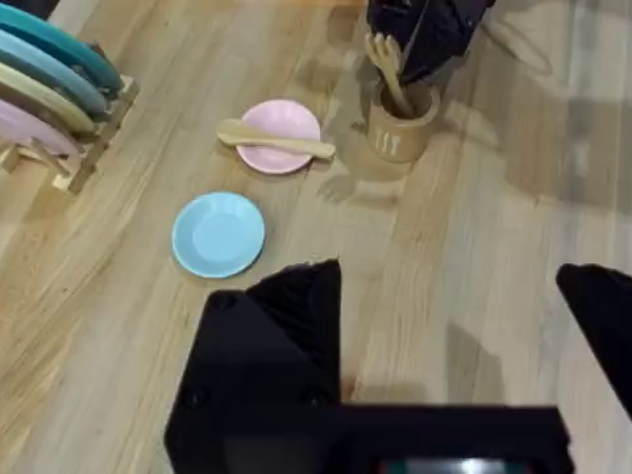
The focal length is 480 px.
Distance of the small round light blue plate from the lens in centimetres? 42.1
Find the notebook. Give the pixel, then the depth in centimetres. not in this picture
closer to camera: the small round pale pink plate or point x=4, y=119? point x=4, y=119
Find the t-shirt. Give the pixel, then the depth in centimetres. t-shirt not found
